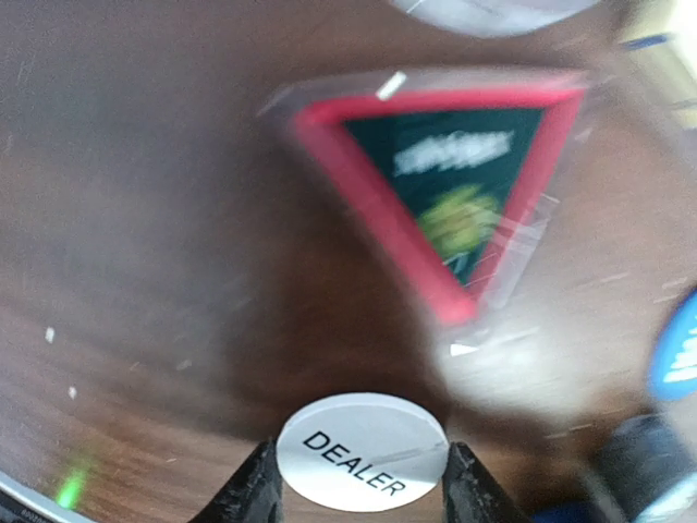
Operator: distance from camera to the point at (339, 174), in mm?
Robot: About 76 millimetres.
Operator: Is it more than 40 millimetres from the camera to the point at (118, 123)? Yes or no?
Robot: Yes.
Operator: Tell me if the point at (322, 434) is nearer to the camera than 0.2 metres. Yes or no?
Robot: Yes.
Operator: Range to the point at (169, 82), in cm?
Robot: It's 6.9 centimetres away.
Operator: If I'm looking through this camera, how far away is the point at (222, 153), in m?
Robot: It's roughly 0.075 metres from the lens.
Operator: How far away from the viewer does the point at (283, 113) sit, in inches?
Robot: That's 2.8 inches.
